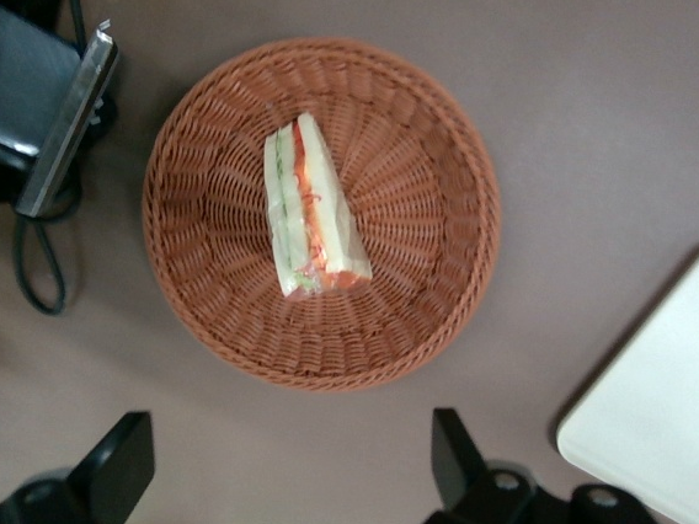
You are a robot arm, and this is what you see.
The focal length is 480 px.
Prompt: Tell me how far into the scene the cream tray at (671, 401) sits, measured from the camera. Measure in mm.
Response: 462 millimetres from the camera.

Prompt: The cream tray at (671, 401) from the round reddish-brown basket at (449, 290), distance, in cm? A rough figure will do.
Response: My estimate is 26 centimetres.

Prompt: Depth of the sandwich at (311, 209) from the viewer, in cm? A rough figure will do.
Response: 34 centimetres, roughly.

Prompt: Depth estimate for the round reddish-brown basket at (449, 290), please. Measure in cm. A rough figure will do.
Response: That's 41 centimetres.

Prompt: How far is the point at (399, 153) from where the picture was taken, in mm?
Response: It's roughly 407 millimetres from the lens.

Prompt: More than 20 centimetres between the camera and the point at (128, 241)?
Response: Yep.

